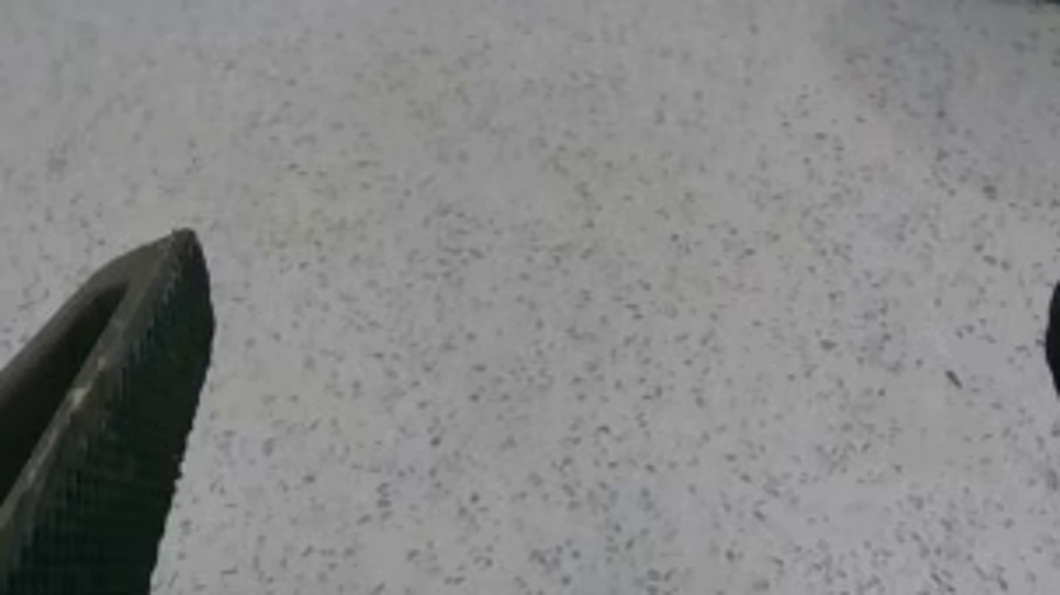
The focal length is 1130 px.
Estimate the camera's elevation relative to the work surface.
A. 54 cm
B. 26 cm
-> B
